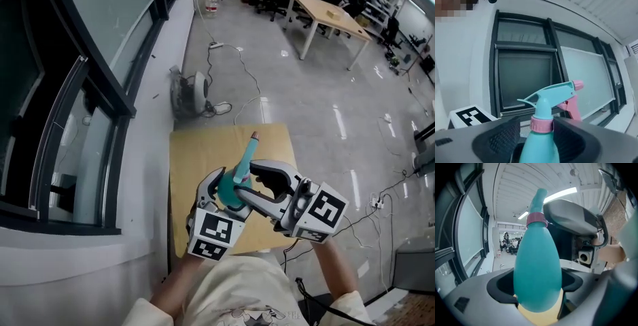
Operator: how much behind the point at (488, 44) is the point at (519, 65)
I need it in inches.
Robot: 17 inches
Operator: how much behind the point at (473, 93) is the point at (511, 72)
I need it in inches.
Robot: 24 inches
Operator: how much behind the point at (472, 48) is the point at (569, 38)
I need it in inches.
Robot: 43 inches
